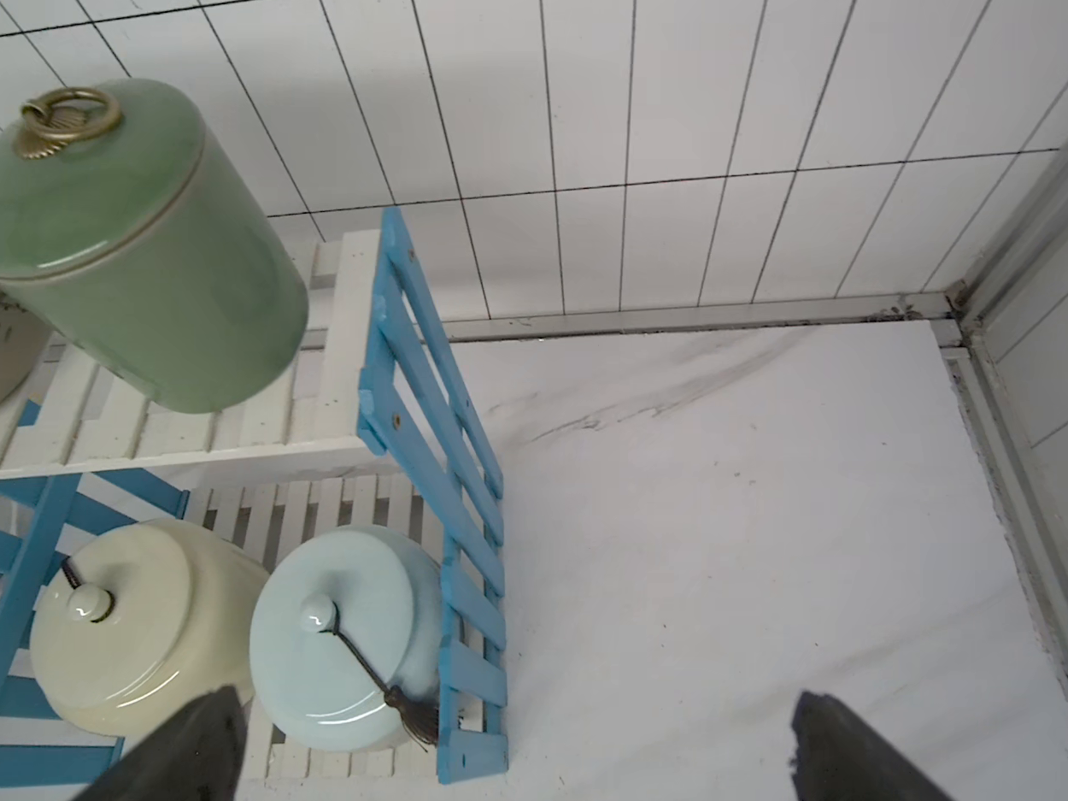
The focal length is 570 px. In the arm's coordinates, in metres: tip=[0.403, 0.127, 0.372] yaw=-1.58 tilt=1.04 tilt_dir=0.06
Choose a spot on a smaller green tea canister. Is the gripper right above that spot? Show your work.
Smaller green tea canister: at (107, 219)
Where the gripper would land: (578, 780)
Offset right in the picture ≈ -0.115 m
Offset up in the picture ≈ 0.118 m
Picture right, in the arm's axes = (cos(yaw), sin(yaw)) = (cos(-1.58), sin(-1.58)) = (-0.009, -1.000)
Picture up, in the arm's axes = (-sin(yaw), cos(yaw)) = (1.000, -0.009)
Move = offset right * picture right + offset up * picture up = -0.115 * (-0.009, -1.000) + 0.118 * (1.000, -0.009) = (0.119, 0.114) m
New position = tip + move = (0.403, 0.127) + (0.119, 0.114) = (0.522, 0.241) m
Distance to move = sqrt(0.119^2 + 0.114^2) = 0.165 m
Lined up (within 0.02 m)? 0.165 >= 0.02, so no
